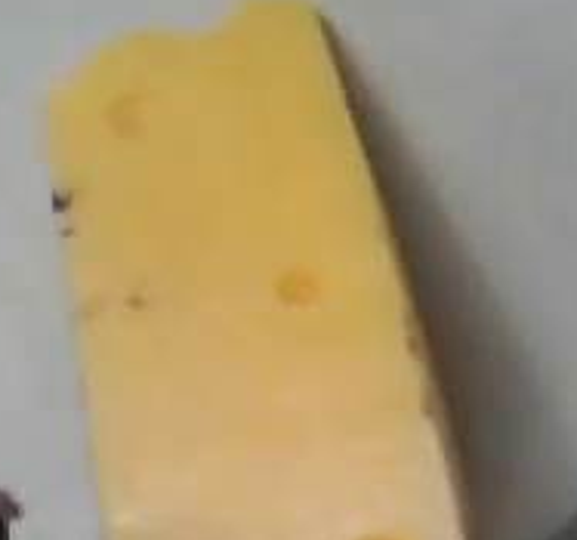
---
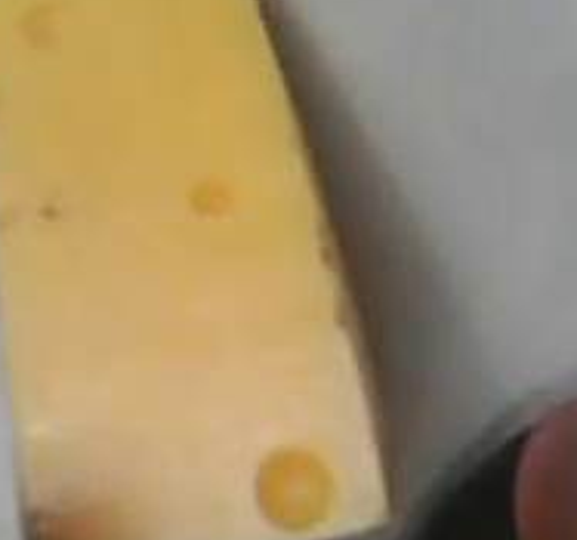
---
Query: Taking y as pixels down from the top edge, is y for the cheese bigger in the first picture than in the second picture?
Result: Yes.
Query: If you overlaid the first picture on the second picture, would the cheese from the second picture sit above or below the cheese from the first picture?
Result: Above.
